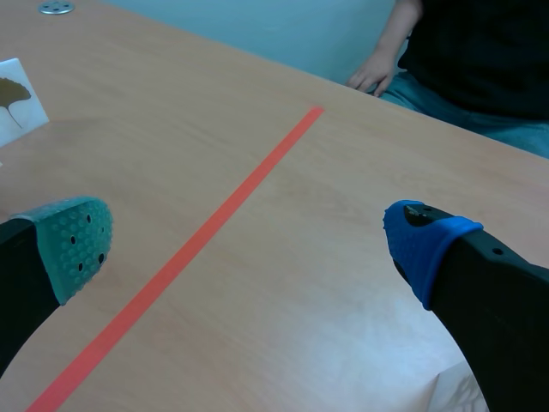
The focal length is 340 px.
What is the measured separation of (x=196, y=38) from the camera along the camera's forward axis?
0.718 m

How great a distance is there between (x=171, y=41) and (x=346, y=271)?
23.92 inches

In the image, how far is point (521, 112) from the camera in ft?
2.489

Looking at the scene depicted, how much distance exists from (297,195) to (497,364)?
38.0 centimetres

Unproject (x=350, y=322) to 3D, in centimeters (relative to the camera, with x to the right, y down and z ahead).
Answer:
(7.3, 12.1, 34.5)

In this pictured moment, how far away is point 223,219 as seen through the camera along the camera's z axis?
0.415m

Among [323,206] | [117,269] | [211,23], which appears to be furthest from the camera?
[211,23]

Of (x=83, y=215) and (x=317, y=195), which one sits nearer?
(x=83, y=215)

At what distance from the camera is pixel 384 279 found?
380 mm

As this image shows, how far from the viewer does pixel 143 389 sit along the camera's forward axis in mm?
290

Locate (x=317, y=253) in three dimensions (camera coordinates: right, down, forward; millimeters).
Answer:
(44, 57, 395)

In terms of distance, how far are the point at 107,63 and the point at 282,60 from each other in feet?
2.080

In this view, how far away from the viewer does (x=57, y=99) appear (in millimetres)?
546

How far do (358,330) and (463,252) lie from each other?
0.926 ft

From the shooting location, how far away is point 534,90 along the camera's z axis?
726mm

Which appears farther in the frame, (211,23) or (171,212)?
(211,23)

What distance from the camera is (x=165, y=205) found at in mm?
423

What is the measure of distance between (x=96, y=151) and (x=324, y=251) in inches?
13.75

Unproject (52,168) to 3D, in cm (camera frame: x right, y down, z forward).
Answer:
(-30.6, -4.8, 44.7)

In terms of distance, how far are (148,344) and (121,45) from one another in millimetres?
618

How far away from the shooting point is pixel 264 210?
1.408 feet

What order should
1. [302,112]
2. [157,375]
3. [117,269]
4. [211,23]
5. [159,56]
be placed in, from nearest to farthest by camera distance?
[157,375]
[117,269]
[302,112]
[159,56]
[211,23]

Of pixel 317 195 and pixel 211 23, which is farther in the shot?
pixel 211 23
